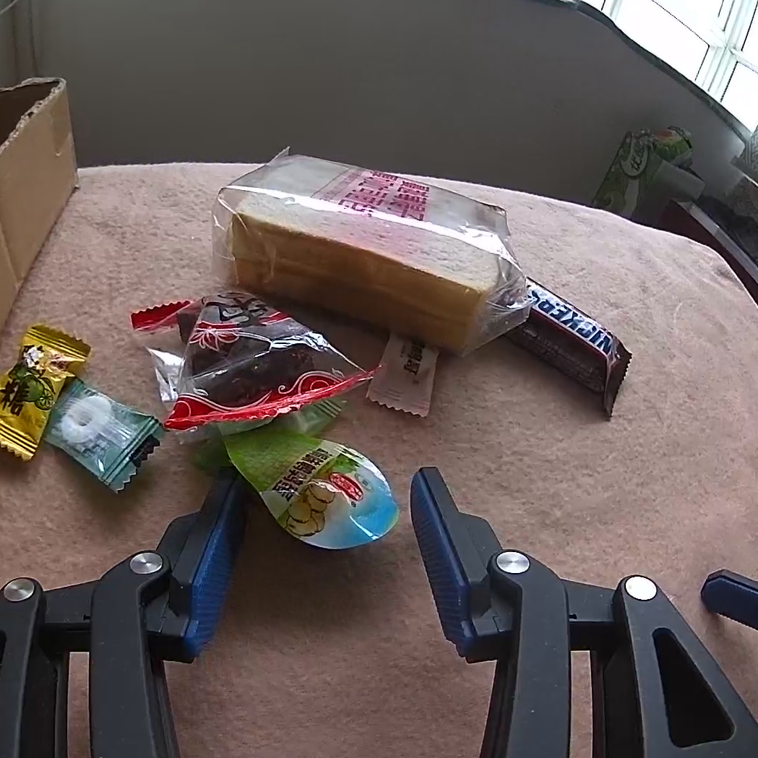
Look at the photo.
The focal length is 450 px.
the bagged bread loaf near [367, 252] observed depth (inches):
5.8
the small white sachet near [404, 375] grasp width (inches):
0.9
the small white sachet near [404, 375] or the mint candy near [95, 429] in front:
mint candy
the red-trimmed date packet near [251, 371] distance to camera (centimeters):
10.9
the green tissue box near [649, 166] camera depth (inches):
25.3
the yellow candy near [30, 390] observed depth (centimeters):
12.1
